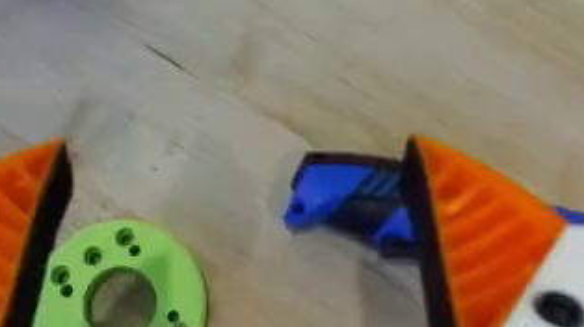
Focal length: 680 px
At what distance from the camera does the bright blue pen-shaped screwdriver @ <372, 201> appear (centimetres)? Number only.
36
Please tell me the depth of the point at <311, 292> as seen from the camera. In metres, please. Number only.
0.38
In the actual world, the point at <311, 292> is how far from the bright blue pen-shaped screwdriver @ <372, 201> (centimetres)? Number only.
6
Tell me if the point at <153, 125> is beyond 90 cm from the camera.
No.
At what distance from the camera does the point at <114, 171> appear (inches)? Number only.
15
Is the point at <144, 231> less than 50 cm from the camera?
Yes.
